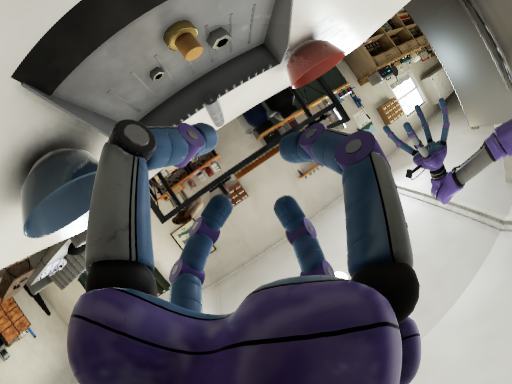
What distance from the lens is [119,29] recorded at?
0.341ft

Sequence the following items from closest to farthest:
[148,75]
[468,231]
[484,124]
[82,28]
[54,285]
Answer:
[82,28]
[148,75]
[484,124]
[468,231]
[54,285]

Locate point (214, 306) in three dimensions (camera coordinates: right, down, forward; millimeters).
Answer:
(-584, 1612, 2687)

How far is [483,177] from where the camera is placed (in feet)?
4.913

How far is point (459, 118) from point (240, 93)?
468.9cm

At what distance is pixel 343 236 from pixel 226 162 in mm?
1880

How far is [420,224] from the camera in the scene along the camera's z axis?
1803 mm

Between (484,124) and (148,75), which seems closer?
(148,75)

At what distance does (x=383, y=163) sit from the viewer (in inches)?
2.88

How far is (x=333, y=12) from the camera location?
270 millimetres

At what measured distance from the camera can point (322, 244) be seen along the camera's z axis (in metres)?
2.604

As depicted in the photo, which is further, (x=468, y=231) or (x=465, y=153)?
(x=465, y=153)

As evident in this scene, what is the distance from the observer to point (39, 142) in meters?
0.137

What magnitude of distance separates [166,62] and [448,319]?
1932mm

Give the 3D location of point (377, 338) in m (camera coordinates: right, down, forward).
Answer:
(0.018, 0.022, 0.023)

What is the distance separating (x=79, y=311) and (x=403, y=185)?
123.31 inches

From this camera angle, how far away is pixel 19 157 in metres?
0.121

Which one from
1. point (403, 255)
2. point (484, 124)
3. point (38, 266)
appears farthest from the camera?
point (38, 266)

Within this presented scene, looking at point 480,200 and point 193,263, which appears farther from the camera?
point 480,200

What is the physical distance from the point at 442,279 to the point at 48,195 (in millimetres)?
2142

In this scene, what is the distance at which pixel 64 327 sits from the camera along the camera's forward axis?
9.372ft

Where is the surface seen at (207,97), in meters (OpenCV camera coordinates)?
(-0.068, -0.133, 0.277)

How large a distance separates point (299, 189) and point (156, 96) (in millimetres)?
3029
